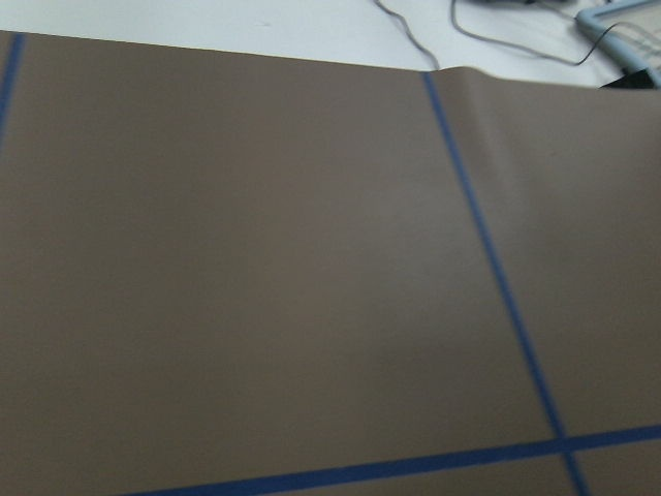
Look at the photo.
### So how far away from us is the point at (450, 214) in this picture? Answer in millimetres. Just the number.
436

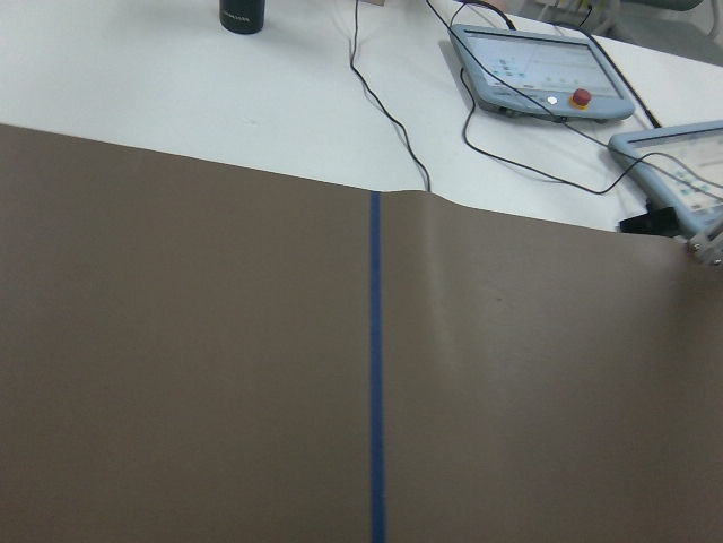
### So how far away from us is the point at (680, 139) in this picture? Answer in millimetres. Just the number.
871

